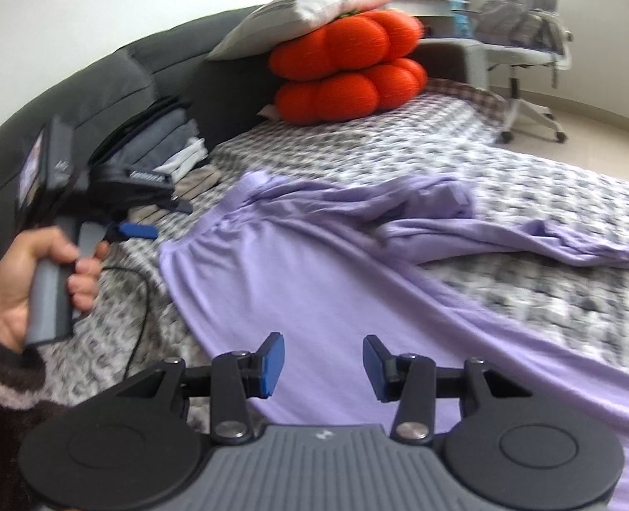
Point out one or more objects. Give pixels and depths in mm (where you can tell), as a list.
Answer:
- black cable [148,299]
- checked bedspread [528,172]: 298 mm
- office chair [524,64]: 910 mm

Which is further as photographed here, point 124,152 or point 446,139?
point 124,152

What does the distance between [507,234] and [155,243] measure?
1.545 feet

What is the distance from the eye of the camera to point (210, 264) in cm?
31.9

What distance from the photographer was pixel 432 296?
20.9cm

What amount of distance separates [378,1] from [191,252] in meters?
0.75

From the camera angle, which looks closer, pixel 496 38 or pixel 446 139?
pixel 446 139

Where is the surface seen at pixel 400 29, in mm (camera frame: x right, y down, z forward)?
(178, -480, 510)

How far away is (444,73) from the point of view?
2.137 ft

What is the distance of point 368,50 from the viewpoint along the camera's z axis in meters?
0.52

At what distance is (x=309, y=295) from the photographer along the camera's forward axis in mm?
245

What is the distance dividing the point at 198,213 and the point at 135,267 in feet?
0.49

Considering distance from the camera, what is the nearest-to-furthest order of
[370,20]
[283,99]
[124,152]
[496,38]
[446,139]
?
[446,139] < [124,152] < [370,20] < [283,99] < [496,38]

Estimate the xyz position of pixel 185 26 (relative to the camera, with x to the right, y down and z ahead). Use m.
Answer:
(-0.393, -0.698, 0.692)

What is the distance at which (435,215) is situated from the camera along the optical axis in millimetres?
240

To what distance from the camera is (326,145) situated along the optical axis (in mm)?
526

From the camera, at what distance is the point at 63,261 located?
0.18 metres

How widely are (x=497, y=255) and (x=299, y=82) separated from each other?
602 mm
